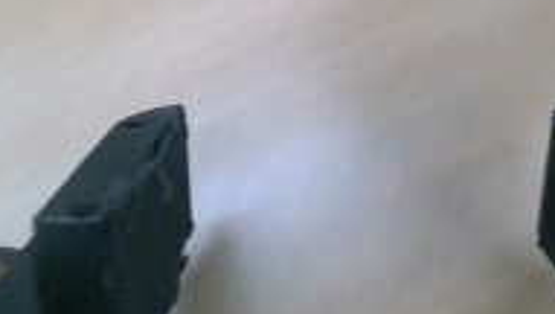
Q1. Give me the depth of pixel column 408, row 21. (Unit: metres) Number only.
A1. 0.132

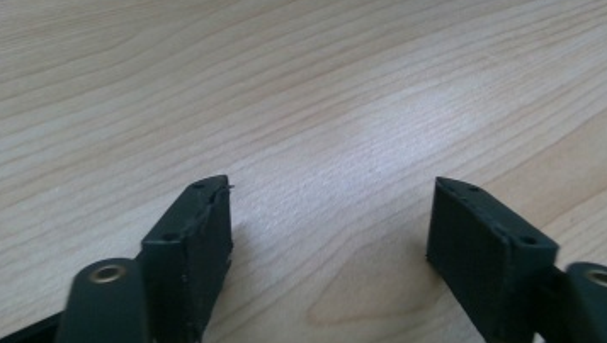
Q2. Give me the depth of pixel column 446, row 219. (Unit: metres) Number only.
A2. 0.084

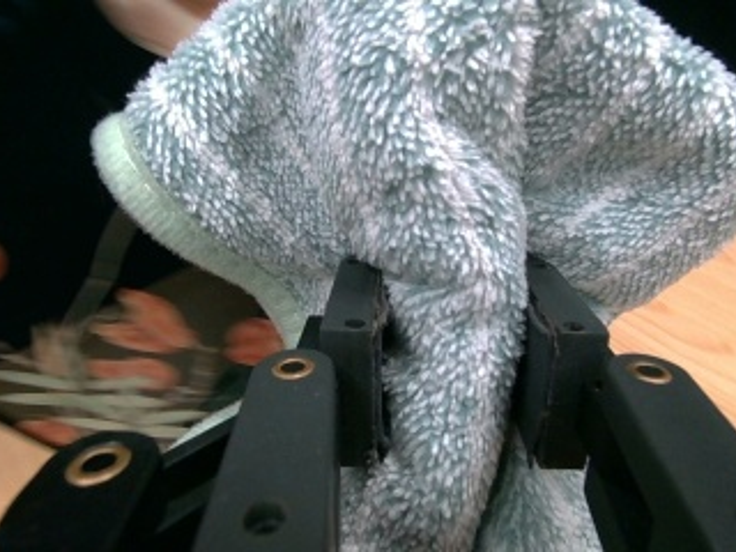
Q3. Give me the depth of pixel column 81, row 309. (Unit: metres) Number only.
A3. 0.128

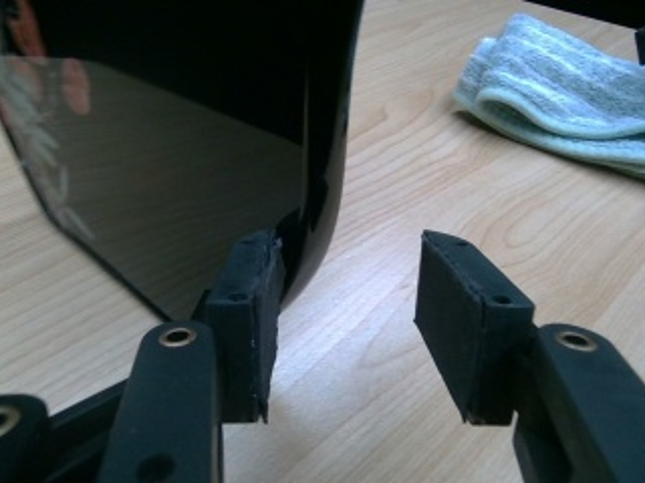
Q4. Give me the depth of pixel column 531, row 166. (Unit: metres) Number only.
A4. 0.256

